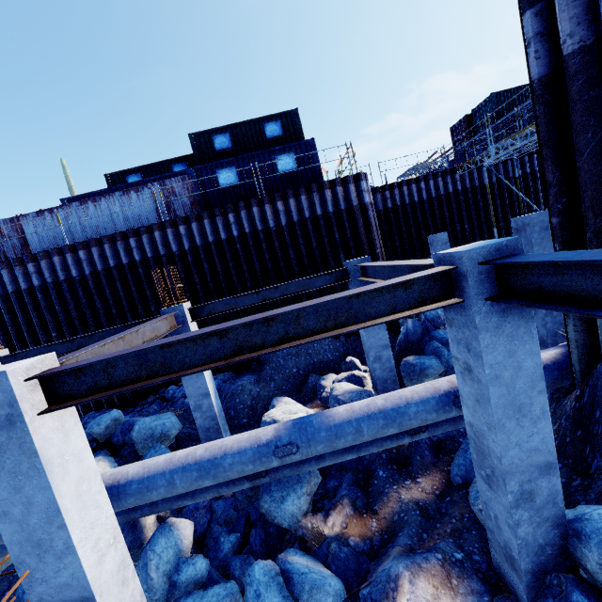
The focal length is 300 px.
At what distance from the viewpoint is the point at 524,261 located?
2.40m

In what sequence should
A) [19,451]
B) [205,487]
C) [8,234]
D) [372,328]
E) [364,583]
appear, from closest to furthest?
[19,451]
[364,583]
[205,487]
[372,328]
[8,234]

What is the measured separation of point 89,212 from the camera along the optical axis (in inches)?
550

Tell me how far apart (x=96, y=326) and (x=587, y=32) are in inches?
597

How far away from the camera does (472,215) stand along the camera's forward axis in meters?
16.7

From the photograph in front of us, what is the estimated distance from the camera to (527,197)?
16.9 m

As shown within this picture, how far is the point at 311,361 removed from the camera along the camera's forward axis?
39.5 ft

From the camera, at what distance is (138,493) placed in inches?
198

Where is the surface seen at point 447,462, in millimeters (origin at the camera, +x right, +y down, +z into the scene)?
(3073, 3389, 6324)

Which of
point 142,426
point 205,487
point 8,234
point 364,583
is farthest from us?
point 8,234

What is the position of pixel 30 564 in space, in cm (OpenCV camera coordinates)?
(-266, 260, 296)

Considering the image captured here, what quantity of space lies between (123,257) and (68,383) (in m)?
10.3

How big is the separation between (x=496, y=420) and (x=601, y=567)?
66.6 inches

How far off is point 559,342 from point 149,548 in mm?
10992

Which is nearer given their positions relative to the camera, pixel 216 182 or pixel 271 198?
pixel 271 198

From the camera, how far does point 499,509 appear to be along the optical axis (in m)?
3.49

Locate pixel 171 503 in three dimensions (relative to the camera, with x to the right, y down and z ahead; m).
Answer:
(-2.46, 3.85, 5.71)

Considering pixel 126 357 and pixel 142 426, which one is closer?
pixel 126 357

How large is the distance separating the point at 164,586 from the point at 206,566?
729mm

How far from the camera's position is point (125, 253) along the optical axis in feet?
39.3

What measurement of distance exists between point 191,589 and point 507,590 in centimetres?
497

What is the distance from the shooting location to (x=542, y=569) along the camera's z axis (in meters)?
3.37
